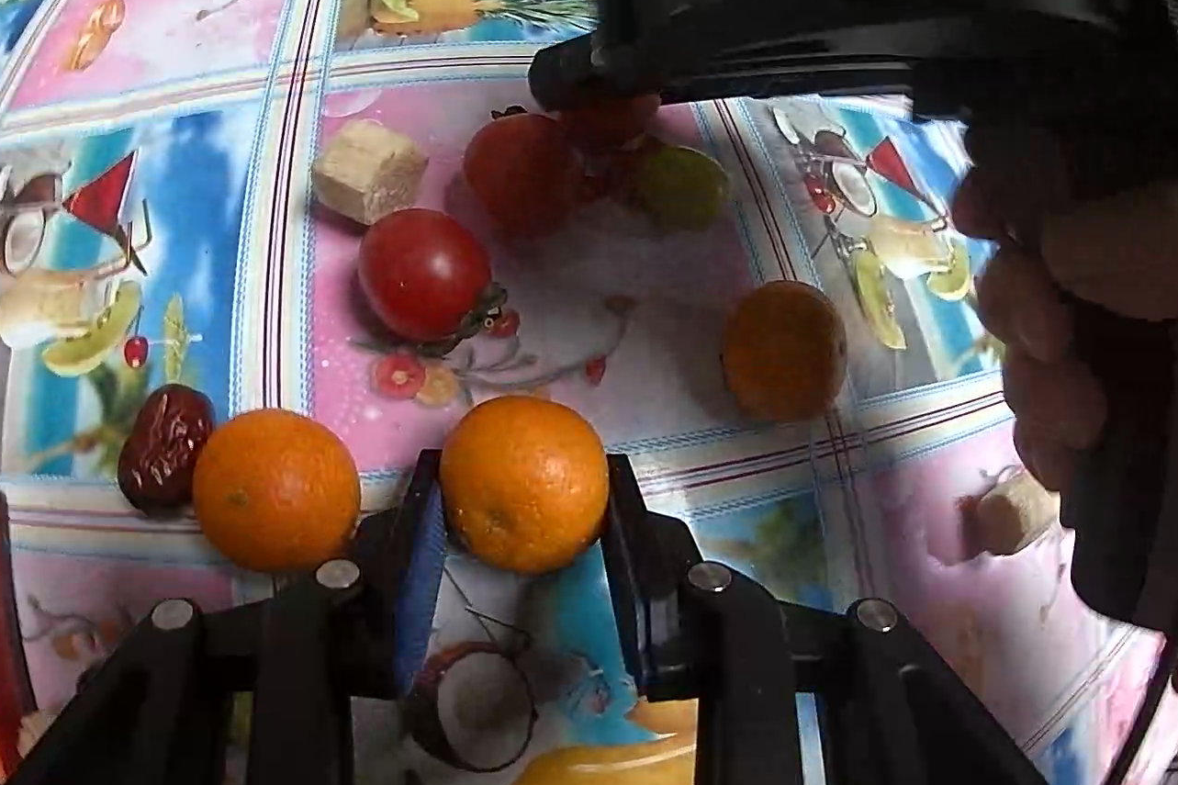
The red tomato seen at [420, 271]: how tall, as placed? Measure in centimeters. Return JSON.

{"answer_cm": 2.6}

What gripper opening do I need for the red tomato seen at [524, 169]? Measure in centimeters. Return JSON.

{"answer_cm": 2.6}

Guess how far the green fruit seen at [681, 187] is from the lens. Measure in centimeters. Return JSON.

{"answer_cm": 14.3}

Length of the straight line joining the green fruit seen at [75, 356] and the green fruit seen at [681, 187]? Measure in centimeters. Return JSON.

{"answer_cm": 17.3}

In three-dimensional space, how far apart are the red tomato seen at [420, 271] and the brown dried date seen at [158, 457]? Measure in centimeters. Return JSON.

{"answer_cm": 7.0}

